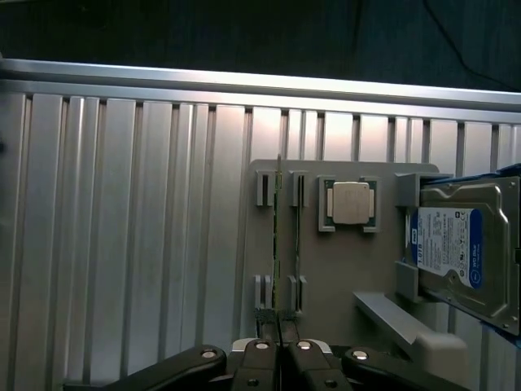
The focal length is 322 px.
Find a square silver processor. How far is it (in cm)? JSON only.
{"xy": [351, 202], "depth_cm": 33.0}
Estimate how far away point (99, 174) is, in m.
0.345
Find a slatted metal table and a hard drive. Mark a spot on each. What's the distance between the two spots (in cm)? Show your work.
Slatted metal table: at (123, 244), depth ≈ 34.2 cm
Hard drive: at (456, 244), depth ≈ 25.5 cm
Difference in the image plane ≈ 30.4 cm
Depth difference = 34.2 − 25.5 = 8.7 cm
Straight-line distance = √(difference in the image plane² + depth difference²) = √(30.4² + 8.7²) = 31.6 cm
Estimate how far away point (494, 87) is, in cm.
125.6
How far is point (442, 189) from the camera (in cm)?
27.6
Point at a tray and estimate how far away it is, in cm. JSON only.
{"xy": [326, 269], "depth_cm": 34.1}
